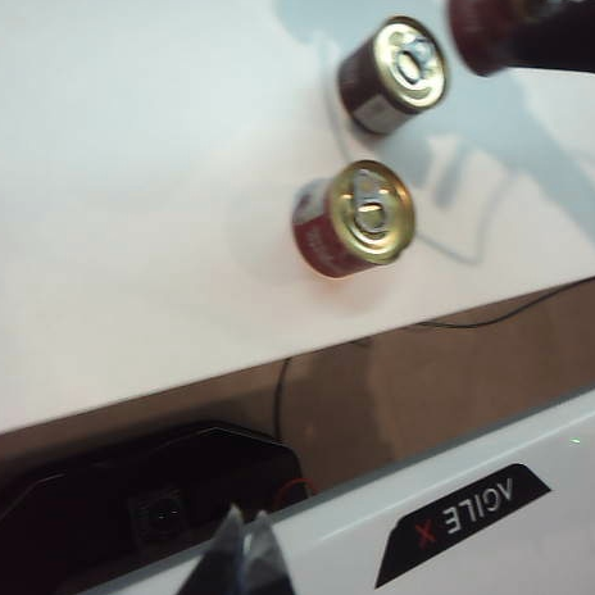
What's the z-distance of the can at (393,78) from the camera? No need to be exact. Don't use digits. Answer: Three hundred ten millimetres
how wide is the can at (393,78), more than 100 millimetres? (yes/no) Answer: No
